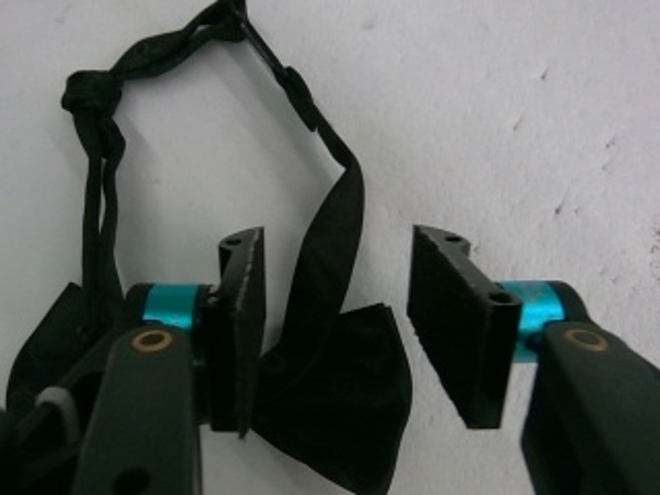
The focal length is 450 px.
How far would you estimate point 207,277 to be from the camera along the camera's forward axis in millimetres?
125

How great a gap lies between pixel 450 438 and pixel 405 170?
7.6cm

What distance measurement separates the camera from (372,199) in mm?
133

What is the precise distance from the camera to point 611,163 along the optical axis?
14.2 centimetres

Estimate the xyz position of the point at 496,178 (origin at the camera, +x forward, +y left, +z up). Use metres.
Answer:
(0.137, -0.049, 0.021)

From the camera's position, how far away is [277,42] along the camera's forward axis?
13.7cm

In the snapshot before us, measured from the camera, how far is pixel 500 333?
0.234ft

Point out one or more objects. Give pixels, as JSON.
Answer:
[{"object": "black bow tie", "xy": [341, 403]}]

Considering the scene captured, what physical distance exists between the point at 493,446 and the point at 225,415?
0.282ft

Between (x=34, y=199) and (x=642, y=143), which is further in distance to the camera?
(x=642, y=143)

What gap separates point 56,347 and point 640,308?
0.156m

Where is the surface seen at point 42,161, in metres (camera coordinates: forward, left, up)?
(0.125, 0.085, 0.025)

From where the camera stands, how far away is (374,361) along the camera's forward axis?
114 millimetres

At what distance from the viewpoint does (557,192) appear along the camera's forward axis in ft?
0.455

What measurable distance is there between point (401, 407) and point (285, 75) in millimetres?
98

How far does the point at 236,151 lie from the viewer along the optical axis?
131mm

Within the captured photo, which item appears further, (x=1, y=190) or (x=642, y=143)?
(x=642, y=143)
